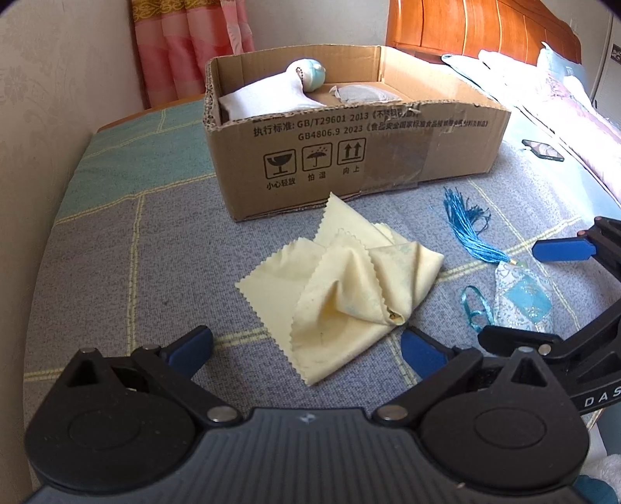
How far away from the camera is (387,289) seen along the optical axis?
150mm

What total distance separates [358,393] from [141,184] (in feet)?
0.818

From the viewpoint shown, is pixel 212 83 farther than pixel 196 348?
Yes

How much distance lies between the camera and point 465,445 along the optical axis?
41 millimetres

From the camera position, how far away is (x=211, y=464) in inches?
1.59

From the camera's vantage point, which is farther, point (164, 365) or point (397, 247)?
point (397, 247)

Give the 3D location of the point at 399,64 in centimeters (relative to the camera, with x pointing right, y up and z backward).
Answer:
(12.6, 26.6, -31.3)

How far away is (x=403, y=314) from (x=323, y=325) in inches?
1.67

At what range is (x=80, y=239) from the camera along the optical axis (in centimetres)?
19.4

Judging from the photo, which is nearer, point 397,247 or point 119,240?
point 397,247

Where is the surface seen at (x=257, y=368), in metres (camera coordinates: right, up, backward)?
(-0.025, -0.056, -0.141)

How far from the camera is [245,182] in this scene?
0.174m

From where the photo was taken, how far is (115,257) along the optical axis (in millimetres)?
183

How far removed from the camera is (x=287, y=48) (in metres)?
0.304

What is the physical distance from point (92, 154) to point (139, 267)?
23.7cm

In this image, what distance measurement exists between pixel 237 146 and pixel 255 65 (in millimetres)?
248

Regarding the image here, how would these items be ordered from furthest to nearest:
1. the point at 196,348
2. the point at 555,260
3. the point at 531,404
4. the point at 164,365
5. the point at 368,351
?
the point at 555,260 → the point at 368,351 → the point at 196,348 → the point at 164,365 → the point at 531,404

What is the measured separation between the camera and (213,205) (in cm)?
21.2

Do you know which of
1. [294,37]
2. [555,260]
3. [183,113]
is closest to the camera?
[555,260]

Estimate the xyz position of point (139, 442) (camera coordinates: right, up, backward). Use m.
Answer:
(-0.034, -0.037, -0.042)

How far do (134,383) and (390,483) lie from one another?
0.082 m

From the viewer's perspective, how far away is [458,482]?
34 mm

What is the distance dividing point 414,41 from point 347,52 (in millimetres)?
878
